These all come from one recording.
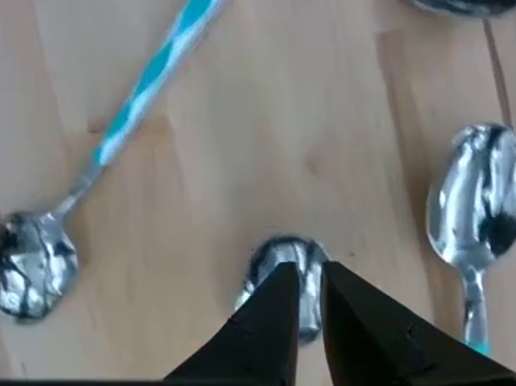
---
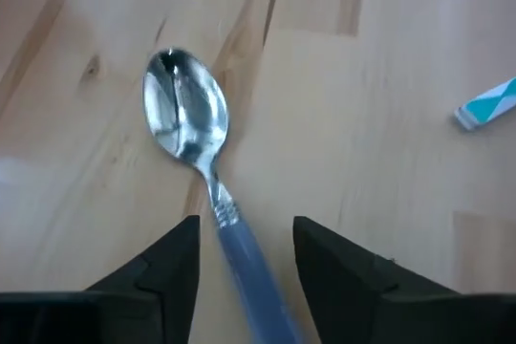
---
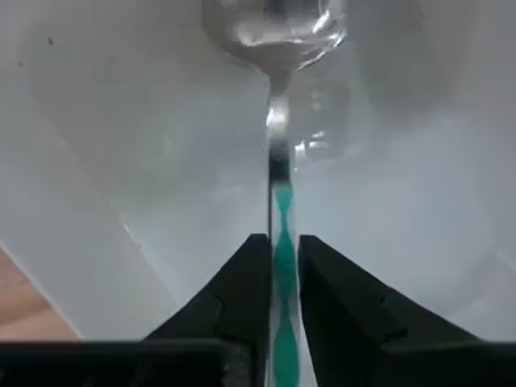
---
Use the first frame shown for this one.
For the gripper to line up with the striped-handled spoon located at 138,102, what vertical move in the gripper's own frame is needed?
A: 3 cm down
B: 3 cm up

B

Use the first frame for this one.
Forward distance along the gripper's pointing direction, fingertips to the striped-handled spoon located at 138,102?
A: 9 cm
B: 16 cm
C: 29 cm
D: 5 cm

A

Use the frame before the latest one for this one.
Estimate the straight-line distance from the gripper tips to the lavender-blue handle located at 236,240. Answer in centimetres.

1 cm

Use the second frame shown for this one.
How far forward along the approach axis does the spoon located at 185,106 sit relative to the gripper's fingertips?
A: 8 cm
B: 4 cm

B

